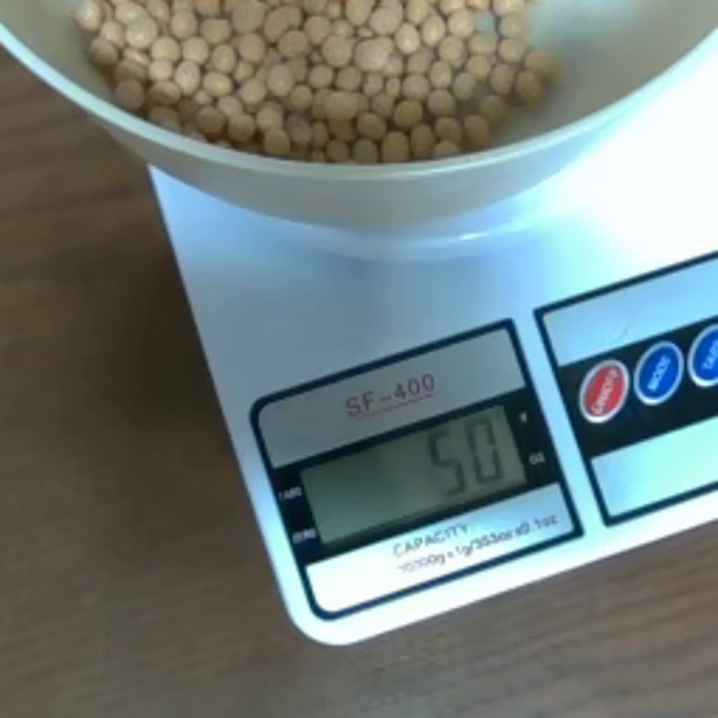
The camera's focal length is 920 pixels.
Question: The camera is staying still. Which way should the scale at pixel (536, 381) move so it's centred from side to side in the photo?
Answer: left

Question: Is the display slimmer than 0.98 cm? Yes or no?
Answer: no

Question: What 3D move in camera directions (left/right, up/down, forward/back) takes the scale at pixel (536, 381) to the position of the display at pixel (435, 468)? In centimeters, please.
Answer: 2.5 cm left, then 2.1 cm down, then 0.2 cm back

